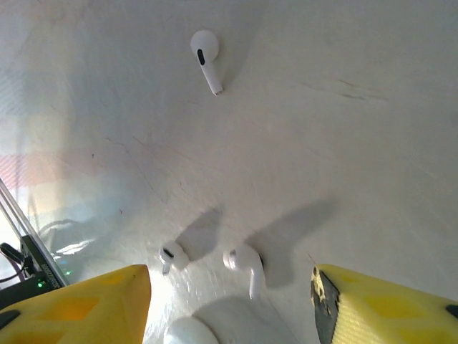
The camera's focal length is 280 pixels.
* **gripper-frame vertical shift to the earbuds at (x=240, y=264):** down: 4 cm
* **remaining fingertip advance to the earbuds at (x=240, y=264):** 5 cm
